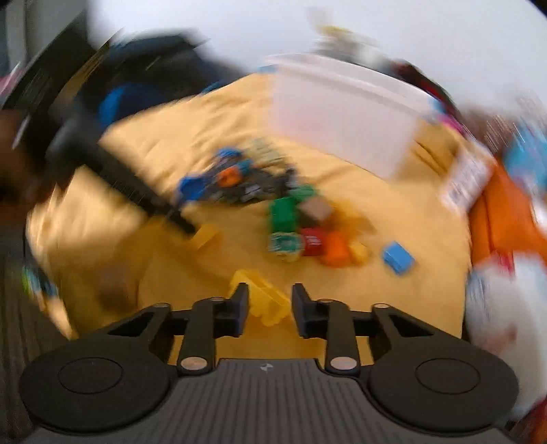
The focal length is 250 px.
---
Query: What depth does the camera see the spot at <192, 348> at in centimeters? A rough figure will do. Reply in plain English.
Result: Maybe 6 centimeters.
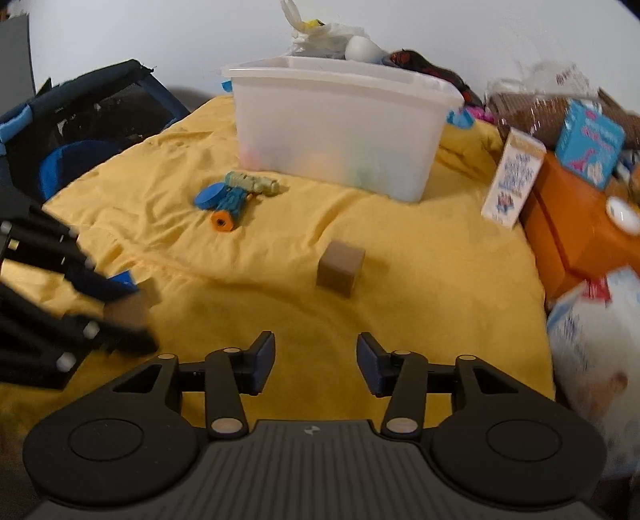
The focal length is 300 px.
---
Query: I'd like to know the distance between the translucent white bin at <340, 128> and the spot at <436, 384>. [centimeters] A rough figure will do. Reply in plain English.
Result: Straight line: 27 centimeters.
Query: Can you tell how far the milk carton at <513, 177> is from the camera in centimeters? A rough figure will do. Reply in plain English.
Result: I'd say 28 centimeters.
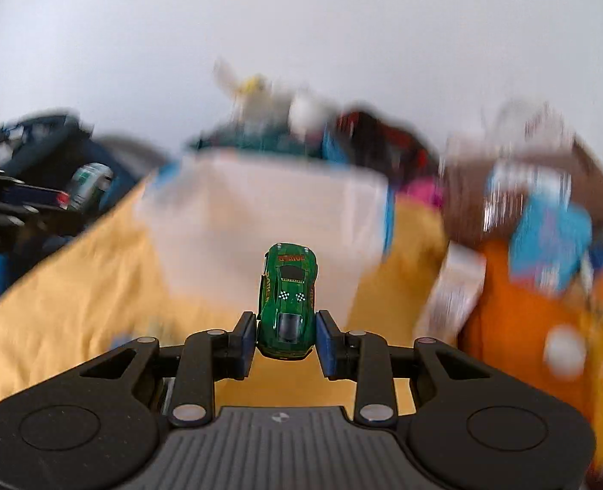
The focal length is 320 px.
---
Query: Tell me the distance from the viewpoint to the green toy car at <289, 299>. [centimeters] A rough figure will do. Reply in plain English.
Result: I'd estimate 13 centimeters.
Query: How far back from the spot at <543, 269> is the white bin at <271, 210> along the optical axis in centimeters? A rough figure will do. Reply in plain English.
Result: The white bin at <271, 210> is 15 centimeters farther back.
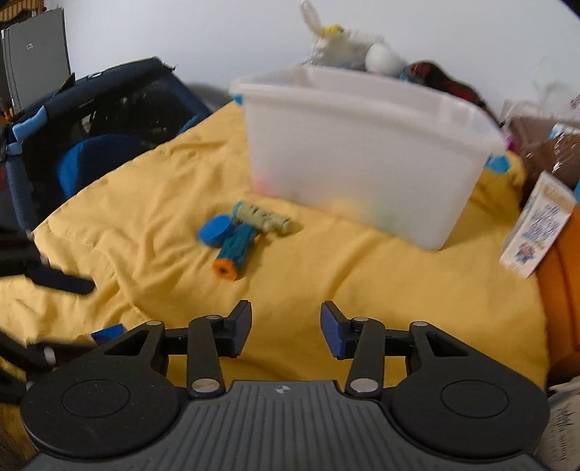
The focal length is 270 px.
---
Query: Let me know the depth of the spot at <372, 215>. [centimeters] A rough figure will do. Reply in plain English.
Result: It's roughly 25 centimeters from the lens.
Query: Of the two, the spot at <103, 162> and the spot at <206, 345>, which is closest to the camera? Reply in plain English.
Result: The nearer one is the spot at <206, 345>.
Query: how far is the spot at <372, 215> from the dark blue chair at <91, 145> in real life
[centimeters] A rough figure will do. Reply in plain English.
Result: Just about 66 centimeters.
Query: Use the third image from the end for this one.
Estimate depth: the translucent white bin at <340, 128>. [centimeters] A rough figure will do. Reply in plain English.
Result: Around 28 centimeters.
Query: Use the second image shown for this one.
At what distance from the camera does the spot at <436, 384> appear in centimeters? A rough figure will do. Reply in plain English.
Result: The camera is 8 centimeters from the spot at <436, 384>.
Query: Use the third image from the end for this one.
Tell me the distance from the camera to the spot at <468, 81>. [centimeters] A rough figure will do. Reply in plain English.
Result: It's about 52 centimeters away.
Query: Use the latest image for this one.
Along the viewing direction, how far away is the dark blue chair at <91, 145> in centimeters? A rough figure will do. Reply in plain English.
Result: It's roughly 50 centimeters from the lens.
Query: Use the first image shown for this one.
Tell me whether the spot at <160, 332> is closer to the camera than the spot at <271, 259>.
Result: yep
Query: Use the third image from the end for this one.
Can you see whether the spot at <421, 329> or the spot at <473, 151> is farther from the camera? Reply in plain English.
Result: The spot at <473, 151>.
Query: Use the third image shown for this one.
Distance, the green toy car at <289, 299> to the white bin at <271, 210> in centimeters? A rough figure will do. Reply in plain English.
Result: About 31 centimeters.
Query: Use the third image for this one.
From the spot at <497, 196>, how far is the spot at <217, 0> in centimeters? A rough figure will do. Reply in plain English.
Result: Approximately 68 centimeters.
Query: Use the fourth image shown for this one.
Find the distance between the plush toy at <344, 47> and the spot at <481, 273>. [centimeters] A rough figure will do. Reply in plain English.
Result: Roughly 51 centimeters.
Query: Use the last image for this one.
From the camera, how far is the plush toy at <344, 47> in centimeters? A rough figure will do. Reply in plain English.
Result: The depth is 46 centimeters.
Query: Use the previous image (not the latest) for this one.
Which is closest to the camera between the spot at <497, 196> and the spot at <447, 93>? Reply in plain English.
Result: The nearer one is the spot at <497, 196>.
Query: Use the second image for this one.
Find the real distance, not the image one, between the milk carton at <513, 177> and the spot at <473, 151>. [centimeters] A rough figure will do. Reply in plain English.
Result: About 10 centimeters.
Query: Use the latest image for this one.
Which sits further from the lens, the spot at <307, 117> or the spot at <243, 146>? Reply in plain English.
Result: The spot at <243, 146> is the farther one.
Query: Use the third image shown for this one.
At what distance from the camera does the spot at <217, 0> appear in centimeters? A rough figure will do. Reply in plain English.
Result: About 54 centimeters.
